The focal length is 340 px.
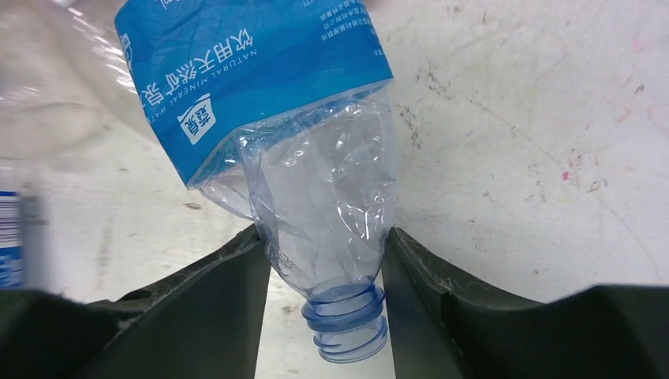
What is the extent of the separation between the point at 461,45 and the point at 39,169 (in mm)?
307

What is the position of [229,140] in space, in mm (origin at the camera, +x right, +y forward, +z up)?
(-34, 113, 16)

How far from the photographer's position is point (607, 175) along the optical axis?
22.4 centimetres

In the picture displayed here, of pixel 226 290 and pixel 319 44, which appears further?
pixel 319 44

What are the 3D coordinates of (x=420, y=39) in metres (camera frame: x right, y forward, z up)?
(0.060, 0.230, 0.101)

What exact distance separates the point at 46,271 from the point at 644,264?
1.341 ft

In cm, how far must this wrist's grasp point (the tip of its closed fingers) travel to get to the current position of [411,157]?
10.5

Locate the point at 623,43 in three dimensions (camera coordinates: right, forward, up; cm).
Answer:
(19.3, 22.4, 9.6)

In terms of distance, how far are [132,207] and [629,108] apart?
0.343 metres

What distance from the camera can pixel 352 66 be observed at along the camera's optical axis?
10.6 cm

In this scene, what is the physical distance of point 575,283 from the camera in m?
0.224

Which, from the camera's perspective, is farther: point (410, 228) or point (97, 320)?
point (410, 228)

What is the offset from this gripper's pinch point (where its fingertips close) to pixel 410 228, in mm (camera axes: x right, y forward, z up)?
(56, 80, -8)

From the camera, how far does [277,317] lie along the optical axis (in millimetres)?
233

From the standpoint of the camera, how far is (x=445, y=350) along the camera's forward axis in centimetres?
7.0

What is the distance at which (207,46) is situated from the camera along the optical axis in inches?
4.47

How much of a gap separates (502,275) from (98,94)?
0.994 feet

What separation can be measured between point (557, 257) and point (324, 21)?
0.708 feet

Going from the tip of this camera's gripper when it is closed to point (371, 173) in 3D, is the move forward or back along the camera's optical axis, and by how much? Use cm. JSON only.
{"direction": "back", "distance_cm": 2.1}

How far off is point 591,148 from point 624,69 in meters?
0.056

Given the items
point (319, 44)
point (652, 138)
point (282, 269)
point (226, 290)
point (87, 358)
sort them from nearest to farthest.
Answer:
point (87, 358), point (226, 290), point (319, 44), point (282, 269), point (652, 138)

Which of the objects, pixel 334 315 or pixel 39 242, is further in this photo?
pixel 39 242

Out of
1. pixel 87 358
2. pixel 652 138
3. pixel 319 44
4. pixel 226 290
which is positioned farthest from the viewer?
pixel 652 138

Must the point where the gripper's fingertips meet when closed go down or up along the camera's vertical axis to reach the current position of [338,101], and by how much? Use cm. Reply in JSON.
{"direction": "up", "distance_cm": 4.7}

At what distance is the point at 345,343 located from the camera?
0.136 metres

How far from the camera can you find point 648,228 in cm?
22.3

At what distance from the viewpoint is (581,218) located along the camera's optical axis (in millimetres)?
224
